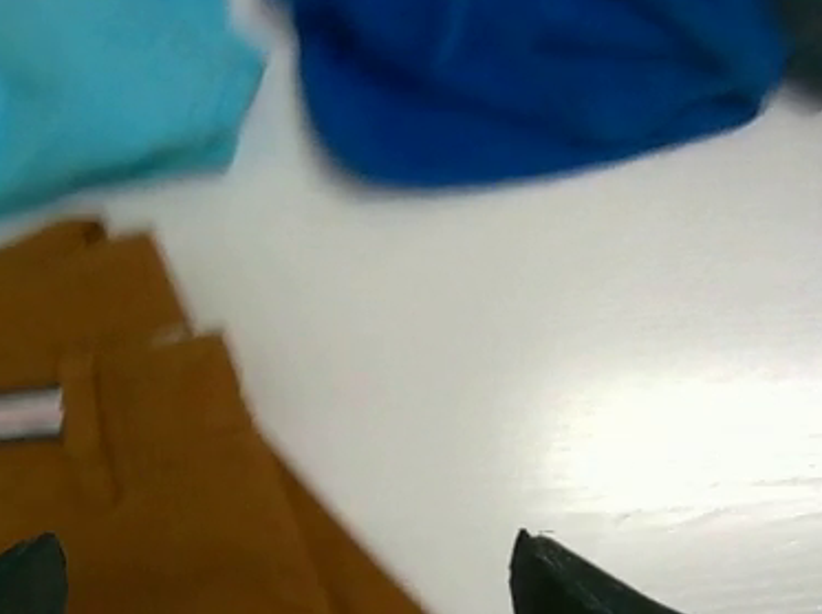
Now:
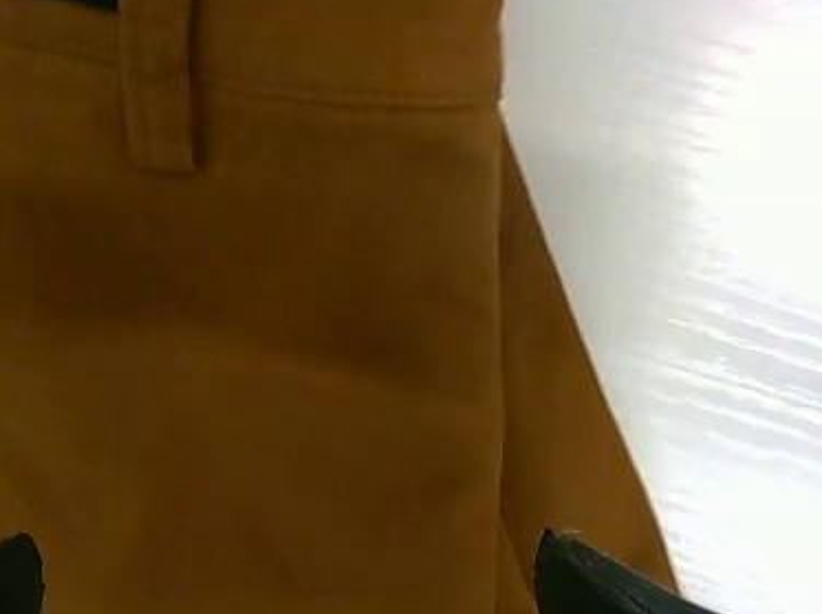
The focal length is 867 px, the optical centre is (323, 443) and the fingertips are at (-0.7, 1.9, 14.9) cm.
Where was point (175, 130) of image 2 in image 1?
[103, 482]
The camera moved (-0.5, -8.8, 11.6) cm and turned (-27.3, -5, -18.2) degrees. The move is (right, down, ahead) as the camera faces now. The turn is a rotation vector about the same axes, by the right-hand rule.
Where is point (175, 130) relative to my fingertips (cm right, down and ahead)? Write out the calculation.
In image 1: (103, 482)
Lens distortion: small
Corrected for the turn = (103, 482) rotated by (27.3, 5, 18.2) degrees = (231, -15)
Parallax in y = -15 - 130 = -145 px
Pixels from centre = -15 - 443 = -458 px
Depth = (focal length · move down - pixels from centre · move ahead) / parallax = (867 · (-8.8) - (-458) · 11.6) / (-145) = (-7629.6 - (-5312.8)) / (-145) = -2316.8 / (-145) = 16.0 cm
Right of the camera = (x - centre x) · depth / focal length = (175 - 323) · 16.0 / 867 = -2.7 cm
Down from the camera = (y - centre y) · depth / focal length = (130 - 443) · 16.0 / 867 = -5.8 cm
Offset = (right, down, depth) - fingertips = (-2.7, -5.8, 16.0) - (-0.7, 1.9, 14.9) = (-2.0, -7.7, 1.1) cm
Between the fingers? no
